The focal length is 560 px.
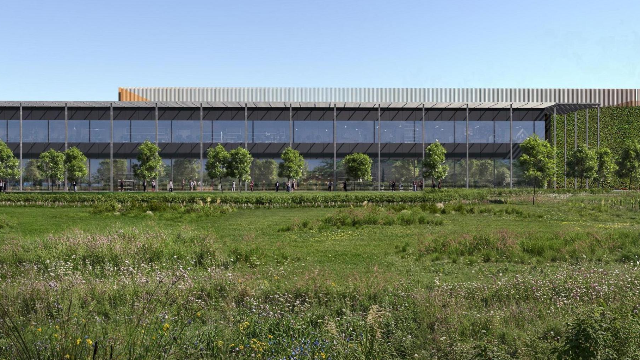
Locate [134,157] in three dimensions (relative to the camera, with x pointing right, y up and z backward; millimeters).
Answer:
(-16403, 2001, -49367)

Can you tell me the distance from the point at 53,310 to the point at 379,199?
2297cm

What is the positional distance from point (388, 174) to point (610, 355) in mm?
46657

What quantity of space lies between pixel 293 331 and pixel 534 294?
346 centimetres

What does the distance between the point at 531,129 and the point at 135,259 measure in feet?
158

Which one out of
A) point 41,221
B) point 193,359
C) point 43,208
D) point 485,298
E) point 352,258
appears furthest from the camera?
point 43,208

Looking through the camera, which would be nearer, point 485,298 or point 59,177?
point 485,298

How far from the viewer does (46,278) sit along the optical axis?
794 centimetres

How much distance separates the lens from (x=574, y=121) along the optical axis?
48.9 metres

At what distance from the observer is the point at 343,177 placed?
166 feet

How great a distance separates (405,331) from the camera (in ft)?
19.1

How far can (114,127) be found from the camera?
49.3 meters

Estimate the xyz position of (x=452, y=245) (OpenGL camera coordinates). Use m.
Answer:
(2.82, -1.38, -12.11)

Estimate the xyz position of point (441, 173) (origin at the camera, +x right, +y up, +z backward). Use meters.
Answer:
(9.64, 0.55, -44.78)

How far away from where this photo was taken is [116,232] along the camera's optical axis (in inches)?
487

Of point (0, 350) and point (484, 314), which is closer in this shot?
point (0, 350)

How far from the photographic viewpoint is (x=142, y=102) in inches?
1882

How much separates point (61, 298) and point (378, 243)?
321 inches

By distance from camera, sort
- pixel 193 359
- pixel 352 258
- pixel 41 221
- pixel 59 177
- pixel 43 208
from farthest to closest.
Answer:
pixel 59 177, pixel 43 208, pixel 41 221, pixel 352 258, pixel 193 359

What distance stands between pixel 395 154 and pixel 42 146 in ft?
102

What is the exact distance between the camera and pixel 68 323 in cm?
359

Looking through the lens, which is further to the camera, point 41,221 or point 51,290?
point 41,221

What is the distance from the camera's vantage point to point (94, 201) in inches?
1093
